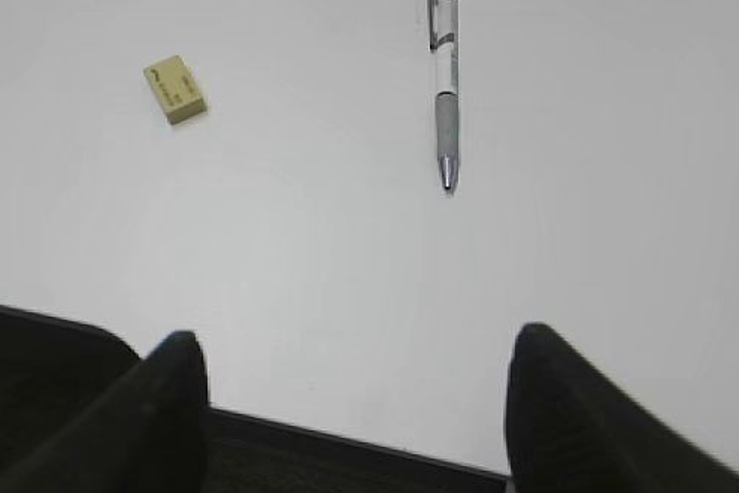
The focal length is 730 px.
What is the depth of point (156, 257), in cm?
35.9
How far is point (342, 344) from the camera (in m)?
0.34
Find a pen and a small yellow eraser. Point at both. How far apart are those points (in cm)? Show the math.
Pen: pixel (444, 0), depth ~ 41.2 cm
Small yellow eraser: pixel (175, 87), depth ~ 38.7 cm
Offset in the image plane ~ 15.4 cm
Depth offset = 41.2 - 38.7 = 2.5 cm
Total distance = sqrt(offset in the image plane**2 + depth offset**2) = sqrt(15.4**2 + 2.5**2) = 15.6 cm
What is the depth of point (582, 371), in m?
0.10
